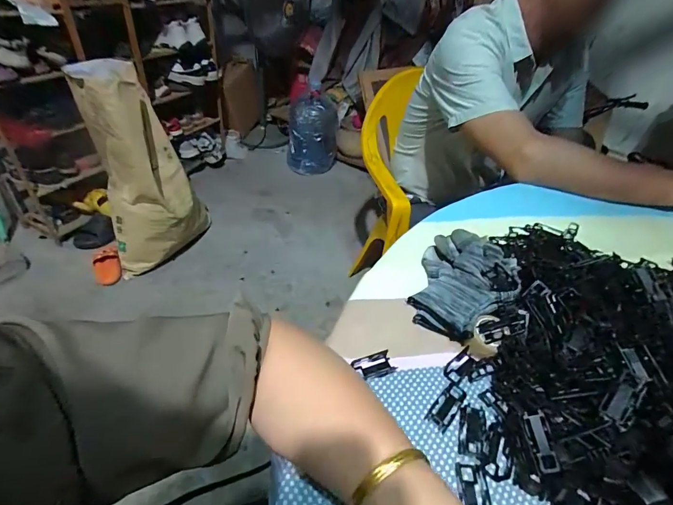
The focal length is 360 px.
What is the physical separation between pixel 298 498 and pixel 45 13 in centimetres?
168.1

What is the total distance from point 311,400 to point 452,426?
0.412ft

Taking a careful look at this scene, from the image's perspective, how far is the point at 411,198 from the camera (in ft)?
3.520

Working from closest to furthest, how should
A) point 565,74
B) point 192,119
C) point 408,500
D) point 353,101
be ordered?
1. point 408,500
2. point 565,74
3. point 192,119
4. point 353,101

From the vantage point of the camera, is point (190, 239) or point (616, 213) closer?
point (616, 213)

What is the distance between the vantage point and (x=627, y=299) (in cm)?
32.6

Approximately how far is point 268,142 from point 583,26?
2278mm

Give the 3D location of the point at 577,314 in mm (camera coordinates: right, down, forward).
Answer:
(220, 56, 320)

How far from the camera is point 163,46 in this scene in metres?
1.763

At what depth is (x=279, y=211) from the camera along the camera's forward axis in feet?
6.479

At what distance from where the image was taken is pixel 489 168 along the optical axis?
932mm

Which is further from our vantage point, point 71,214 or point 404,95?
point 71,214

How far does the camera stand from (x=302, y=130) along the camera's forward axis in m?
2.179

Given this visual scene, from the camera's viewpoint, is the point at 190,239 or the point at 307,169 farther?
the point at 307,169

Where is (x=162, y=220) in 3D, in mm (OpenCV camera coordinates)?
(-680, -127, 1412)

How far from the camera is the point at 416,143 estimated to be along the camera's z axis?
987mm

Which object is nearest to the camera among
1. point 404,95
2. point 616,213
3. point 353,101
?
point 616,213

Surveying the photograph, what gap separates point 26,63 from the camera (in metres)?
1.267

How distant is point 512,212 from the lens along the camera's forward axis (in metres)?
0.564

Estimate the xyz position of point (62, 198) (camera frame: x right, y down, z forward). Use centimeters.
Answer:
(-126.3, -25.1, 167.4)

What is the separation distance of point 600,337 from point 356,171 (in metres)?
2.253

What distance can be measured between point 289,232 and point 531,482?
1741mm

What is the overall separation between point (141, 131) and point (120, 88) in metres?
0.142
